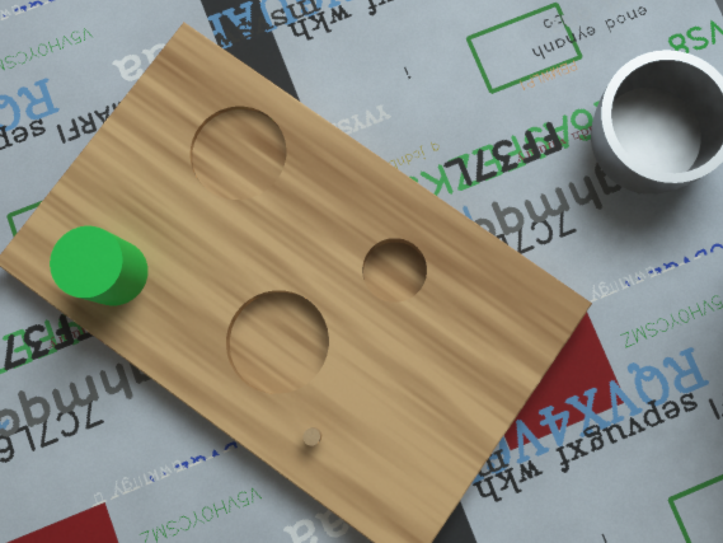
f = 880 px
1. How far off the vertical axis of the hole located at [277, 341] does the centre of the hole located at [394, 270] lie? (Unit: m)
about 0.05 m
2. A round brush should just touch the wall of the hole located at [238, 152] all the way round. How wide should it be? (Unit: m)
about 0.04 m
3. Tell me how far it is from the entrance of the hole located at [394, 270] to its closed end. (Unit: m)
about 0.01 m
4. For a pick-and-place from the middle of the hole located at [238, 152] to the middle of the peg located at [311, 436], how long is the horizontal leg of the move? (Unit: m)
about 0.11 m
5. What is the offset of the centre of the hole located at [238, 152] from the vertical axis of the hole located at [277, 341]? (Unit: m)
about 0.07 m
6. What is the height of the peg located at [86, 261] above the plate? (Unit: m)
about 0.03 m
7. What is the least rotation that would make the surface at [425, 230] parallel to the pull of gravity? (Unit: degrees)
about 90°
